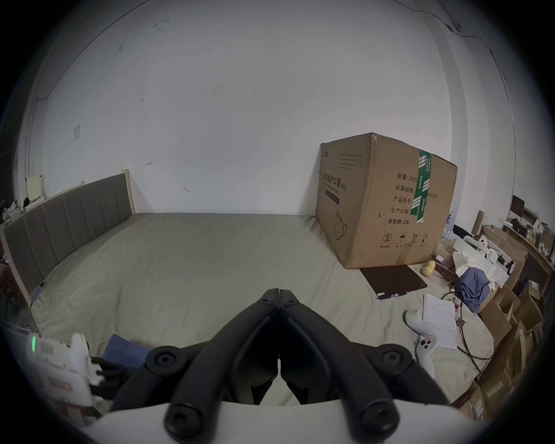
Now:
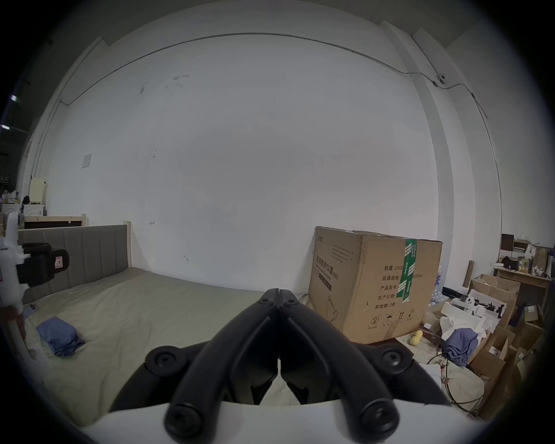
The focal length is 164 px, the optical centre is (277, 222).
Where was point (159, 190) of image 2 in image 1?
[151, 129]
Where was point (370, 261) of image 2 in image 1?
[381, 163]
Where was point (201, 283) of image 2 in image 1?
[204, 213]
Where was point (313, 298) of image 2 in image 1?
[320, 219]
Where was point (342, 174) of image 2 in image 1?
[348, 91]
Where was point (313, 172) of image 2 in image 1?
[315, 87]
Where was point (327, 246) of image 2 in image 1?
[333, 159]
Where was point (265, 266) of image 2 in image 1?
[269, 186]
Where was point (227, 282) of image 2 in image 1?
[231, 208]
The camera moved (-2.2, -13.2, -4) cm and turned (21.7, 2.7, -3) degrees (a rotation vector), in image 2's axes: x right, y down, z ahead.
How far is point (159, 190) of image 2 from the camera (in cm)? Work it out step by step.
In image 1: (151, 129)
Lens distortion: too large to triangulate
Depth by eye ≈ 105.7 cm
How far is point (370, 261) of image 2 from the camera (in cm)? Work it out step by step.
In image 1: (381, 163)
Lens distortion: too large to triangulate
Depth by eye ≈ 52.2 cm
